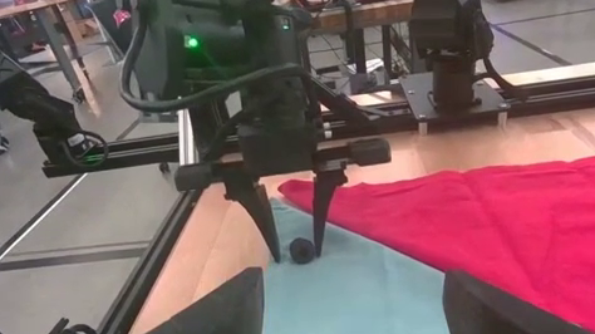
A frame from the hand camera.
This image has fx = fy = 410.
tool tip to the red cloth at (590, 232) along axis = 22 cm.
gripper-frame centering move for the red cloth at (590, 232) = 22 cm to the right and 7 cm down.
